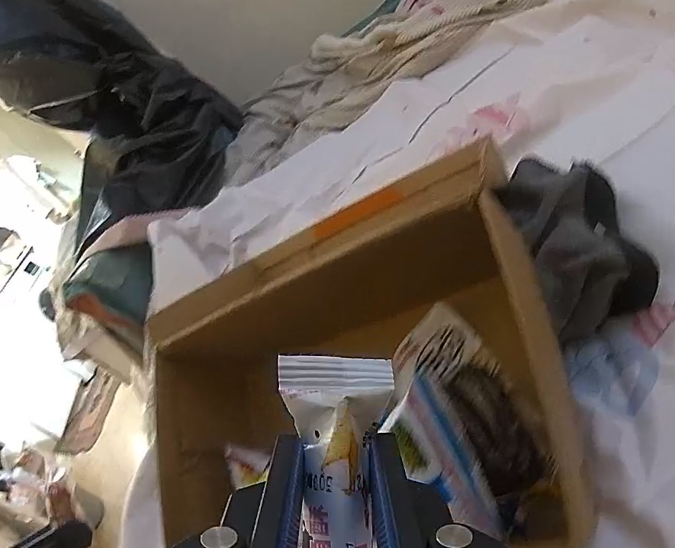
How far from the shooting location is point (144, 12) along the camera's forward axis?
57.72 inches

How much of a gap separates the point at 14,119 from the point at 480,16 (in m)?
3.563

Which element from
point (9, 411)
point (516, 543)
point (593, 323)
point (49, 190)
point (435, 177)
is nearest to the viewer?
point (516, 543)

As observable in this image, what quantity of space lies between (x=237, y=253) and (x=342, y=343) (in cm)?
36.1

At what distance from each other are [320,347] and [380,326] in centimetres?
5.8

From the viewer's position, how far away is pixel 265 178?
869 mm

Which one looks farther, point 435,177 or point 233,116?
point 233,116

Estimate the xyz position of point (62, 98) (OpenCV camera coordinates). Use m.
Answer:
(-0.689, -0.468, 0.992)

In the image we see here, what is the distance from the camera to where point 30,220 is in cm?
276.1

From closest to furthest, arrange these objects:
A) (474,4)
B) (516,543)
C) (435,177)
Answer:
(516,543)
(435,177)
(474,4)

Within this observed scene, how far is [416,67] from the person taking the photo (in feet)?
2.693

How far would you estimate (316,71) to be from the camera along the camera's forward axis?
4.210 ft

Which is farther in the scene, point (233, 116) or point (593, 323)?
point (233, 116)

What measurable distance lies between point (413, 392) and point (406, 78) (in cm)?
76.1

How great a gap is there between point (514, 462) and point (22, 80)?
4.280 feet

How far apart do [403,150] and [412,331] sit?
0.397 m

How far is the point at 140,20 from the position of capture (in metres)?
1.480

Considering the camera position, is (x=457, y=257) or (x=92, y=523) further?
(x=92, y=523)

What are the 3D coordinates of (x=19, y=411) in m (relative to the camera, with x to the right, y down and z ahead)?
(-1.866, 0.748, 2.202)

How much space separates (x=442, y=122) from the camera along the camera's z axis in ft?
2.056

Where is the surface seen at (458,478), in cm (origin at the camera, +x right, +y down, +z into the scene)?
(6.1, 10.2, 21.5)

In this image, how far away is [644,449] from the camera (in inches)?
8.62

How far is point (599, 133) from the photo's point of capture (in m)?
0.398
